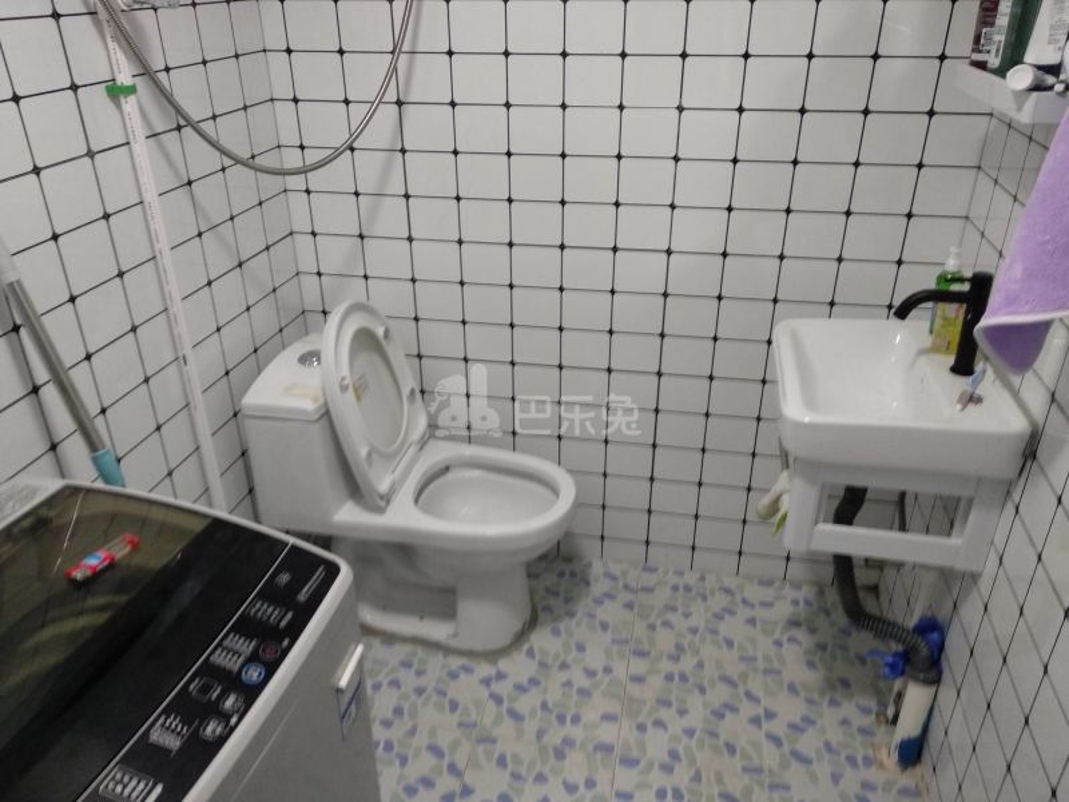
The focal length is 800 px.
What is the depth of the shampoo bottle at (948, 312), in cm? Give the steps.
Edges: (954, 247), (942, 354)
True size ~ 19.7 cm
Apparent size = sqrt((954 - 942)**2 + (354 - 247)**2) = 108 px
Depth = focal length * true size / apparent size = 800 * 19.7 / 108 = 145.9 cm
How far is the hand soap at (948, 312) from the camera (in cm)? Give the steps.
Edges: (955, 247), (943, 354)
True size ~ 19.6 cm
Apparent size = sqrt((955 - 943)**2 + (354 - 247)**2) = 108 px
Depth = focal length * true size / apparent size = 800 * 19.6 / 108 = 145.2 cm
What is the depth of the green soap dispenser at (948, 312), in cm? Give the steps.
Edges: (955, 247), (944, 355)
True size ~ 19.7 cm
Apparent size = sqrt((955 - 944)**2 + (355 - 247)**2) = 109 px
Depth = focal length * true size / apparent size = 800 * 19.7 / 109 = 144.6 cm
